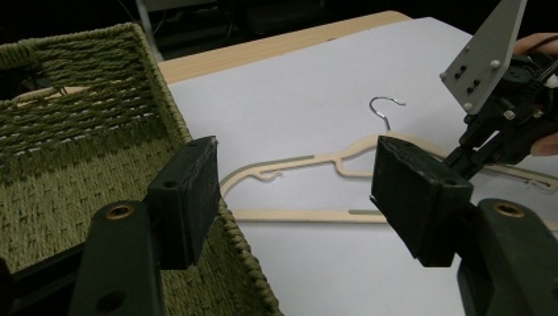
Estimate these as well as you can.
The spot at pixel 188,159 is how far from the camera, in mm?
Around 88 mm.
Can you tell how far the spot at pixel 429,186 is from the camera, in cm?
Its depth is about 7.5 cm.
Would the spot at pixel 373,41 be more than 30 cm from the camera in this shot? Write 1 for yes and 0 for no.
1
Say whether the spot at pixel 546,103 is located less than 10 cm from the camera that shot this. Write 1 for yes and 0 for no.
0
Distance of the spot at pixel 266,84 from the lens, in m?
That's 0.421 m.
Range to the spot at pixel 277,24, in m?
Roughly 1.103 m.
